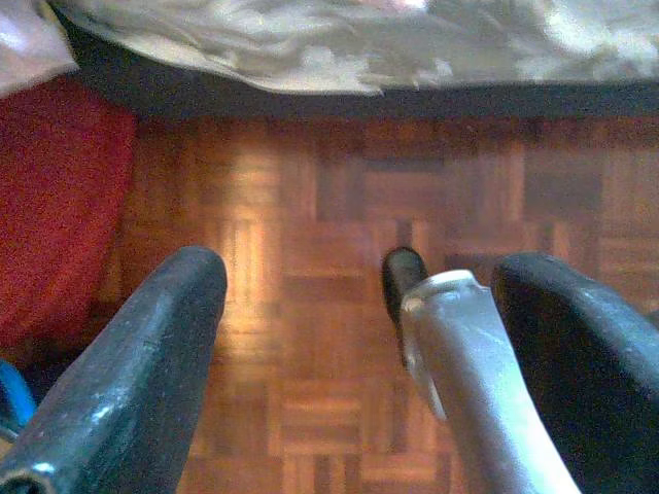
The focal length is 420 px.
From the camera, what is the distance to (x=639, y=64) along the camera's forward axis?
37.4 cm

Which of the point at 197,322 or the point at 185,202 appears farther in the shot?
the point at 185,202

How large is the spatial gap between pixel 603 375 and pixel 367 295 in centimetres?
59.0

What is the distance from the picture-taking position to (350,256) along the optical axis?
0.648 m

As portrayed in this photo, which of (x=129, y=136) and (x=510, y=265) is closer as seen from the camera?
(x=510, y=265)

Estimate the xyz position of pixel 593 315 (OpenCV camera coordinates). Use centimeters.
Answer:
(4.4, 1.1, 6.8)

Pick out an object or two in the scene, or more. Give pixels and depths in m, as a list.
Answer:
- parquet floor (309, 206): 0.644 m

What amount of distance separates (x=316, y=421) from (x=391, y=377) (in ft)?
0.457

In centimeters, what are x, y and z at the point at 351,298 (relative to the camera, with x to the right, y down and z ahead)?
(3.3, 8.0, 65.0)

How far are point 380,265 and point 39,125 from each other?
0.468 metres

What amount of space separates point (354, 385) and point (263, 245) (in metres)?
0.266

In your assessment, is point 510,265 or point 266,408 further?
point 266,408

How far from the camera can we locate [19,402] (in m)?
0.412

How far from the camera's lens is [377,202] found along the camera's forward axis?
2.128ft

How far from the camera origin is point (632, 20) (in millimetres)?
322

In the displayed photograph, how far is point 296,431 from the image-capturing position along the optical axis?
0.662 metres

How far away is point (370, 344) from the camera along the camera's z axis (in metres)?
0.657

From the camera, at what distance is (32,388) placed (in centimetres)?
44.1
